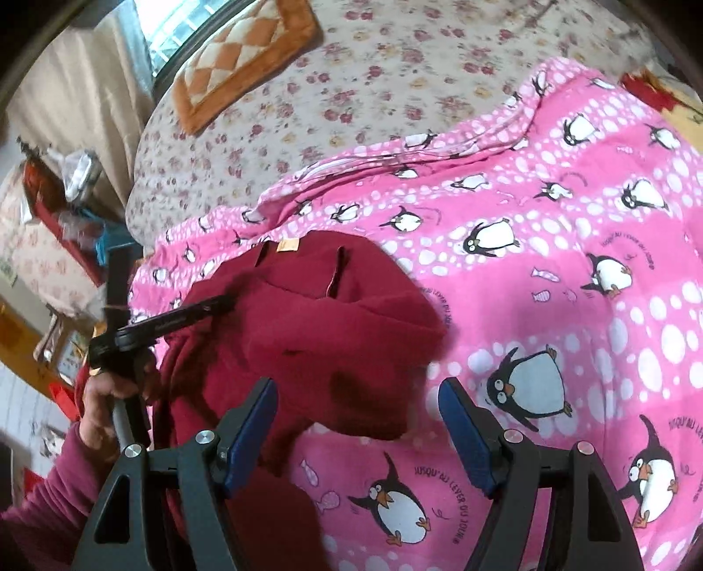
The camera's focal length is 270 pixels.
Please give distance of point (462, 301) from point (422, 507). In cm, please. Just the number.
14.8

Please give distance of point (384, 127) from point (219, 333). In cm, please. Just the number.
39.6

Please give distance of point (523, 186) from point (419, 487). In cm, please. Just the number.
32.0

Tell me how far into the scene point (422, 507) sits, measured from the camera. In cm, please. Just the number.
12.8

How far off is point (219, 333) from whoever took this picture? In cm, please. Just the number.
30.6

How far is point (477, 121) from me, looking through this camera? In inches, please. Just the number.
11.4

